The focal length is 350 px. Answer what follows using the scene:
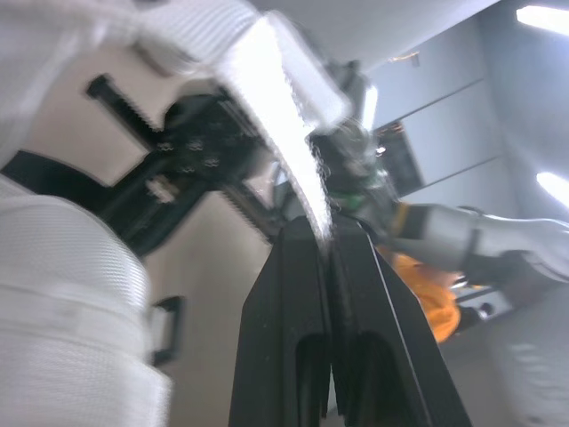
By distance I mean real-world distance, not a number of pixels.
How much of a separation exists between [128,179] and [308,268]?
0.383 ft

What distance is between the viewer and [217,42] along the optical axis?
6.6 cm

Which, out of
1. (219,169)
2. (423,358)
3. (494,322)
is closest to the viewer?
(423,358)

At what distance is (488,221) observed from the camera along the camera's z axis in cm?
32.6

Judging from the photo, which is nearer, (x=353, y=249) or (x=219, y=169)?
(x=353, y=249)

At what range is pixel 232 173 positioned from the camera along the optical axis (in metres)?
0.164

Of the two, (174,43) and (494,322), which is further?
(494,322)

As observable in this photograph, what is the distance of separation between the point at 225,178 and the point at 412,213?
0.231 meters

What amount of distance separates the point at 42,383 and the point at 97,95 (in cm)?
12.2

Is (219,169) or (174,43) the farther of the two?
(219,169)

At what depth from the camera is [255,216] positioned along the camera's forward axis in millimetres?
177

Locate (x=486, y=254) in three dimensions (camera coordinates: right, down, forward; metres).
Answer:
(0.181, 0.040, 0.313)

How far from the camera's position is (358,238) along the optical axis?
0.073 m

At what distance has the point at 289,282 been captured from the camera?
0.064 m

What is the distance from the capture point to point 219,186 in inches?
6.50

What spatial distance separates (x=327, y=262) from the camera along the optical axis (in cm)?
7.1

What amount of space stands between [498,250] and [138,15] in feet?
1.094

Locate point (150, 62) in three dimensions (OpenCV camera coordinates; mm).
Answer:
(-130, -142, 331)

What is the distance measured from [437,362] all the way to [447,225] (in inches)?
11.80

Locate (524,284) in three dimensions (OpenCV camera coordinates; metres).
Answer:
(0.198, 0.061, 0.288)

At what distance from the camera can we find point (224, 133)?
16.0cm

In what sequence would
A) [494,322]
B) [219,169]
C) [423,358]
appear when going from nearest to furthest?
[423,358]
[219,169]
[494,322]

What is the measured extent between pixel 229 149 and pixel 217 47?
9.6cm
